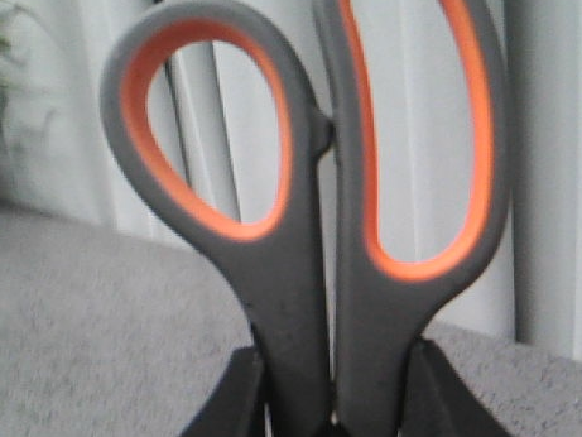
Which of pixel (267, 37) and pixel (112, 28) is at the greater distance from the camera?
pixel (112, 28)
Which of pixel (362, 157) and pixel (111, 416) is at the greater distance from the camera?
pixel (111, 416)
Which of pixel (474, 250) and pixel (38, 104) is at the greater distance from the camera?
pixel (38, 104)
